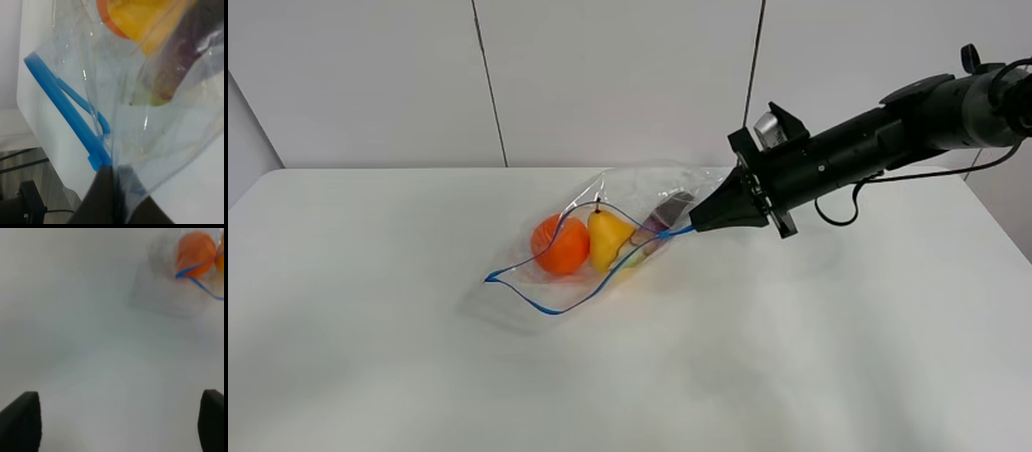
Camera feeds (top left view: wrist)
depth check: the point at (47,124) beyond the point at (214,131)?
Yes

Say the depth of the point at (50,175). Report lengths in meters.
About 2.162 m

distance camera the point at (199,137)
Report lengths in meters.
About 0.278 m

